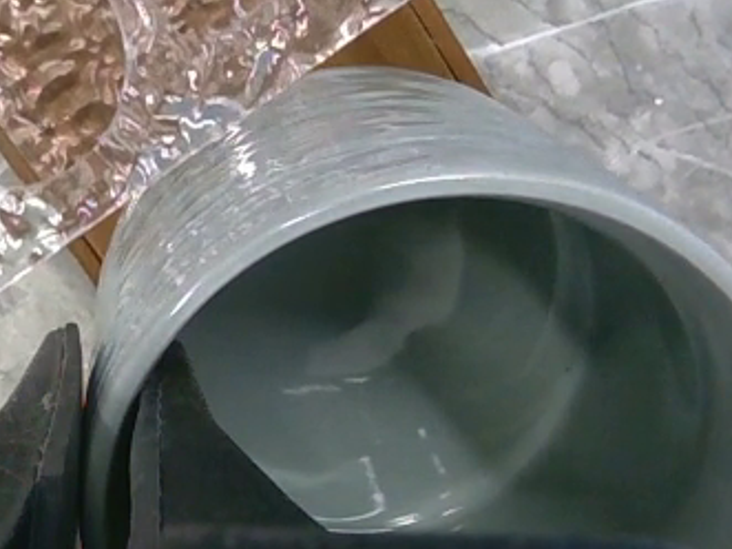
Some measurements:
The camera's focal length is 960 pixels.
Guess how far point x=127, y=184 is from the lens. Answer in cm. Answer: I'd say 13.8 centimetres.
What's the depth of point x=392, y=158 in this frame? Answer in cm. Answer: It's about 12.3 centimetres away.
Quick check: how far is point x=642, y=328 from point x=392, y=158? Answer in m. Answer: Close to 0.062 metres.
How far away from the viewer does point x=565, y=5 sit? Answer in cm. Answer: Depth: 25.5 centimetres.
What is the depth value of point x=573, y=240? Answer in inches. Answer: 6.9 inches, roughly.
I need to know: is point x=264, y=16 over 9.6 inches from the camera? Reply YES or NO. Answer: NO
